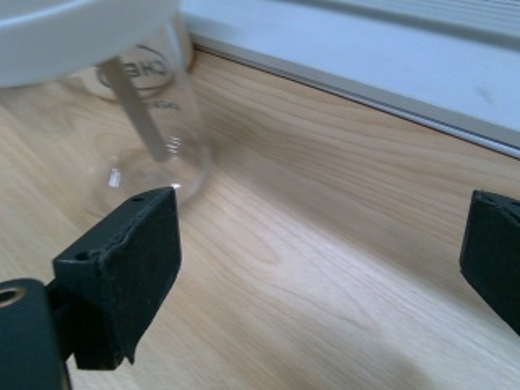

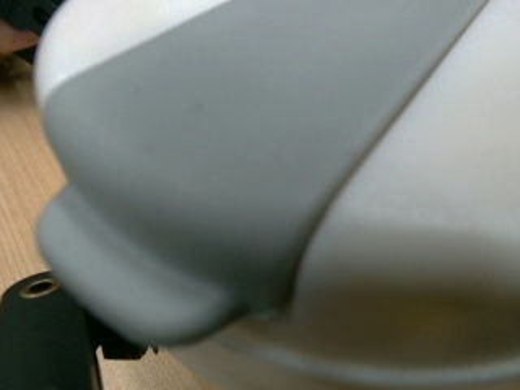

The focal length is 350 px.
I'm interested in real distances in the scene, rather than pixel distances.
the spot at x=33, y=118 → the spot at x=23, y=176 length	5.3 cm
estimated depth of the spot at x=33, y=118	23.0 cm
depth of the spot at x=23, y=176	19.7 cm
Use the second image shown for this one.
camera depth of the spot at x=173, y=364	12.0 cm
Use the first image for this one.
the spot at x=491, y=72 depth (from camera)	19.0 cm
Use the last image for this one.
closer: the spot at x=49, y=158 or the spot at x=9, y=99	the spot at x=49, y=158
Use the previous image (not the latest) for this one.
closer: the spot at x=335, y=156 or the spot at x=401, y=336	the spot at x=401, y=336
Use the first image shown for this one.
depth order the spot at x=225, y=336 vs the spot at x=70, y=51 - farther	the spot at x=225, y=336
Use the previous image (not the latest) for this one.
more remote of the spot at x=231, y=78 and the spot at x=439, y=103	the spot at x=231, y=78
